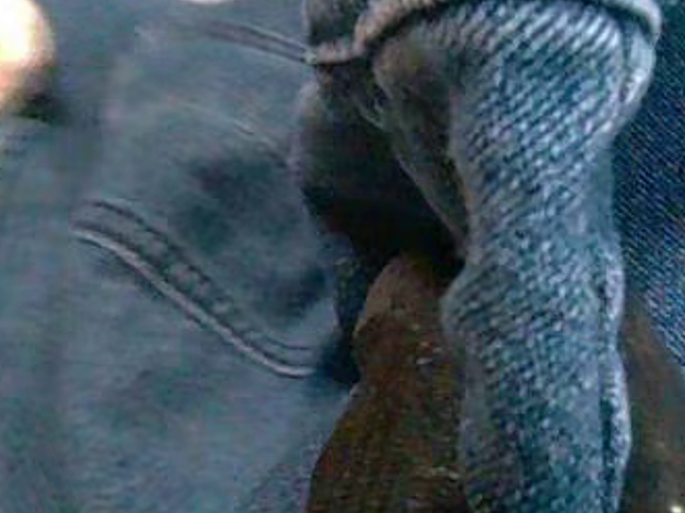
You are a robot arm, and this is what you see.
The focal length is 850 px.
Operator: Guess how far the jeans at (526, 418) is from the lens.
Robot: 2.1 inches
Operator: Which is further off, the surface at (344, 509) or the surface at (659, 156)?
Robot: The surface at (659, 156)
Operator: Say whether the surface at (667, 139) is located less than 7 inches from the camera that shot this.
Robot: Yes
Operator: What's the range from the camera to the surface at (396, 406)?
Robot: 2.6 inches
